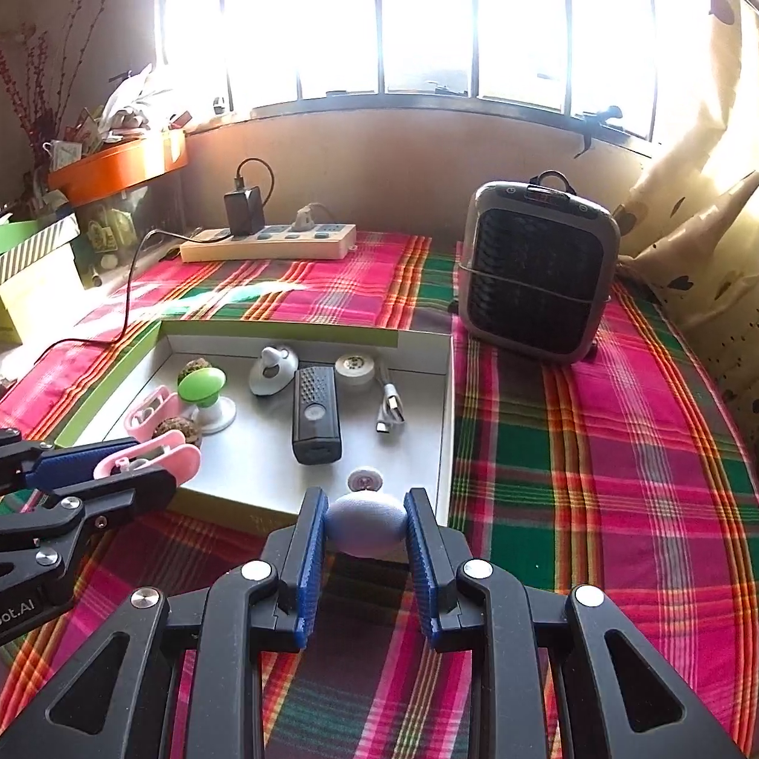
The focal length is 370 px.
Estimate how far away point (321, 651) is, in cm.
13.9
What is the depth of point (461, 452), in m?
0.218
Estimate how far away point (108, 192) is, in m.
0.413
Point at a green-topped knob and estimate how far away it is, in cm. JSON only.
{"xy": [201, 388], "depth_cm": 21.9}
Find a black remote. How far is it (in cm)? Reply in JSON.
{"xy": [315, 434], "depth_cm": 19.9}
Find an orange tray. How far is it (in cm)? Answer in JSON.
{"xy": [127, 165], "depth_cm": 40.2}
